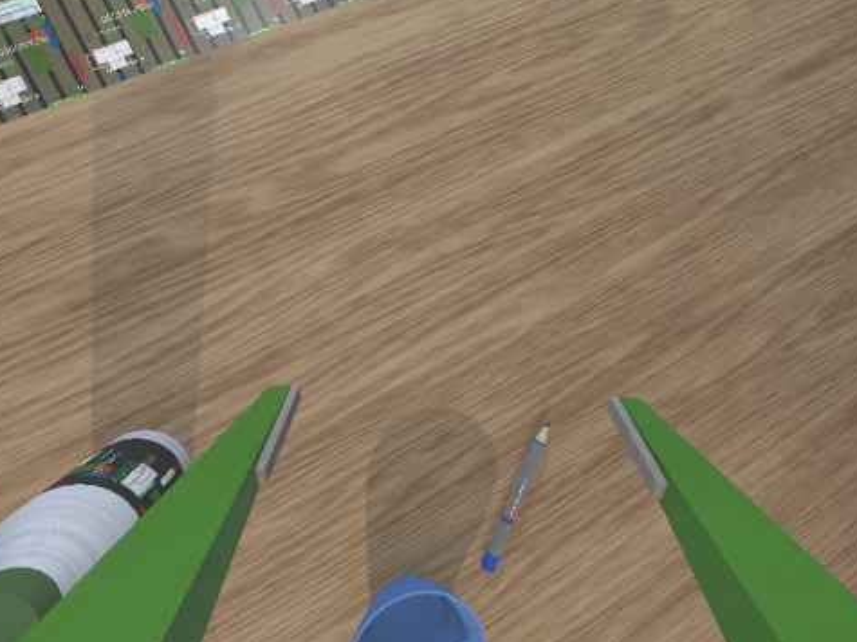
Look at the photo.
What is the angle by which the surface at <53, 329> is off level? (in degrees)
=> 0
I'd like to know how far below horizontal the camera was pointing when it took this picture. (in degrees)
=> 76
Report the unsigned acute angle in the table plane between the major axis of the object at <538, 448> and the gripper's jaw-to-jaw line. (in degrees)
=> 67
